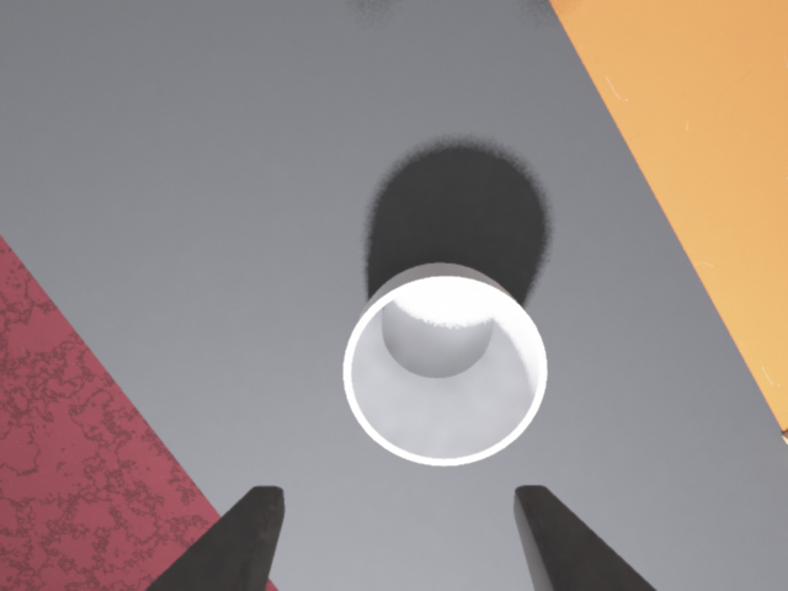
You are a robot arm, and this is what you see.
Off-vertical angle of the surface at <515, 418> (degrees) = 1
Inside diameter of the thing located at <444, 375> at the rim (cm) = 8
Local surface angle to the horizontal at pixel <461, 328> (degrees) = 0
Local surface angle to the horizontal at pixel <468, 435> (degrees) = 88
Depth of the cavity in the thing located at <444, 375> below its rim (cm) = 6
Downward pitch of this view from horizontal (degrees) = 75
